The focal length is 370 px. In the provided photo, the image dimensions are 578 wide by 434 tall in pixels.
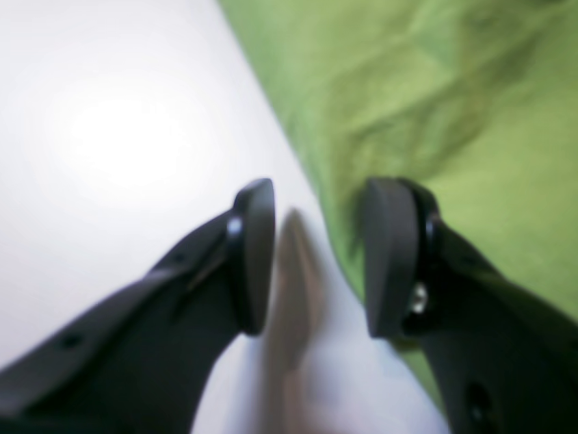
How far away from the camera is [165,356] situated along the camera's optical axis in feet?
0.237

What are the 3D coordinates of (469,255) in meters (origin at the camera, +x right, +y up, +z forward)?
(0.041, -0.009, 0.080)

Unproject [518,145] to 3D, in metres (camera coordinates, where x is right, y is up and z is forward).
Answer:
(0.083, 0.026, 0.128)

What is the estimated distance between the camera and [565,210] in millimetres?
120

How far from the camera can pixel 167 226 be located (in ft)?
0.447

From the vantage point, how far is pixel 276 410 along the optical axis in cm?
12.4

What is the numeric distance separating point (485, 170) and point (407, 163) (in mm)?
30

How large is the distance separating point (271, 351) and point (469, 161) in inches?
3.81

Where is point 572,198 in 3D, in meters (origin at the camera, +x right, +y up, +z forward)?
(0.099, 0.006, 0.121)

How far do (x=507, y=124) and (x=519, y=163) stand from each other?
0.015m

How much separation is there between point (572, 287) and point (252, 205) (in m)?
0.107

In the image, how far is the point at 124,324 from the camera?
0.063 meters

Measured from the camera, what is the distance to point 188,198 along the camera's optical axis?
13.8 cm

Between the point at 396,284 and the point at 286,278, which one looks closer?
the point at 396,284

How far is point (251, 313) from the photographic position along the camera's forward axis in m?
0.098

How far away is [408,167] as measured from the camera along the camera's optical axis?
125 millimetres

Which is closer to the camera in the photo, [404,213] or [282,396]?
[404,213]

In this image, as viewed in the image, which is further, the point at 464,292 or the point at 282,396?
the point at 282,396

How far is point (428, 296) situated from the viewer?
3.45 inches

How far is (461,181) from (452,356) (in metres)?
0.069

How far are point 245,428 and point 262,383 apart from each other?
1.5cm
